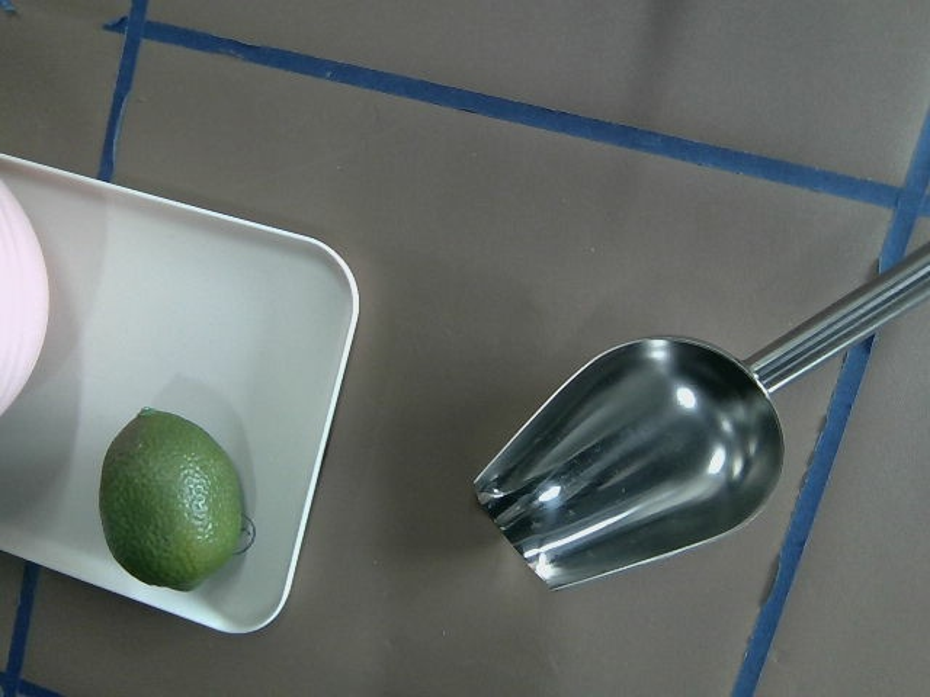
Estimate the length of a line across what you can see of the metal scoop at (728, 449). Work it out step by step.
Physical span ≈ 8.3 cm
Opposite edges: (693, 340), (751, 516)
Span in the image = √((751 − 693)² + (516 − 340)²) = 185 px
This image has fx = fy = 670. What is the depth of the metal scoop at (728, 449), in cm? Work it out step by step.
Depth = focal length × physical span / span in the image = 670 × 8.3 / 185 = 30.1 cm
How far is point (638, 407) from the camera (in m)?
0.30
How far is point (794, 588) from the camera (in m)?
0.33
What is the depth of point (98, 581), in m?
0.39
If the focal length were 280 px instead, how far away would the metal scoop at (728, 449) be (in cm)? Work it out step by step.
Depth = focal length × physical span / span in the image = 280 × 8.3 / 185 = 12.6 cm
